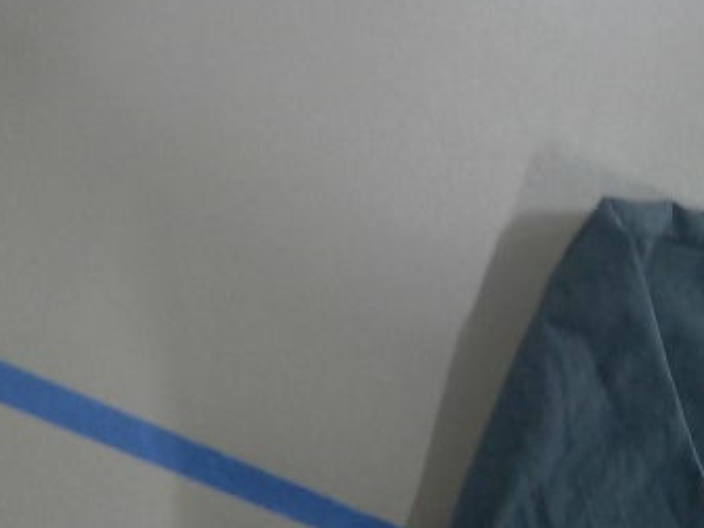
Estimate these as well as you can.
Not the pixel distance, the real one: how far is pixel (694, 214) from pixel (585, 126)? Give it in cm. Tell me briefly.
=> Around 5.1 cm.
Not the pixel distance, the real one: how far is pixel (114, 156) from pixel (583, 365)? Give it in cm. Tell me briefly.
=> Around 15.1 cm.
Not the pixel distance, the real one: how far is pixel (204, 472) from pixel (225, 526)? Give it in cm. Tell me briefly.
=> Around 1.7 cm.
Could you estimate how far pixel (585, 126) is from the camera? Give it in cm. Tell me briefly.
=> I'd estimate 31.8 cm.
Ranking pixel (694, 214) and pixel (114, 156) by distance from the camera, which comes out farther? Tell me briefly.
=> That's pixel (694, 214).
